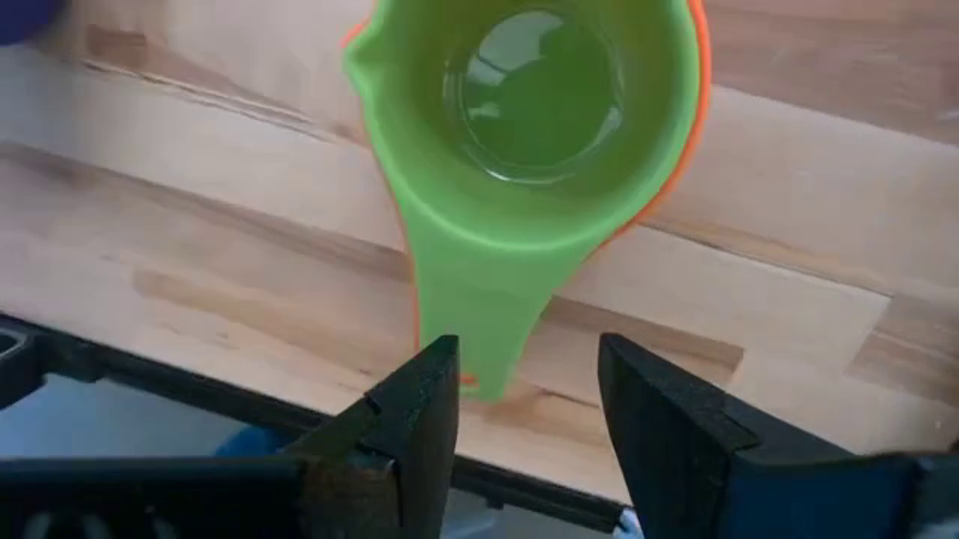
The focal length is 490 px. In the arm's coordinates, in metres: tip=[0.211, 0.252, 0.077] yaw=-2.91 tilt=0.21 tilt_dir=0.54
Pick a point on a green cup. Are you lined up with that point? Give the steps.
Green cup: pixel (532, 135)
Going straight down, the gripper lands at: (546, 298)
Error right in the image ≈ -0.013 m
Error up in the image ≈ 0.034 m
Image right, in the arm's axes = (cos(yaw), sin(yaw)) = (cos(-2.91), sin(-2.91)) = (-0.973, -0.230)
Image up, in the arm's axes = (-sin(yaw), cos(yaw)) = (0.230, -0.973)
Move = error right × image right + error up × image up = -0.013 × (-0.973, -0.230) + 0.034 × (0.230, -0.973) = (0.020, -0.030) m
Target = tip + move = (0.211, 0.252) + (0.020, -0.030) = (0.231, 0.222) m
Length of the move = √(0.020² + (-0.030)²) = 0.036 m
Lined up (within 0.02 m)? 0.036 ≥ 0.02, so no
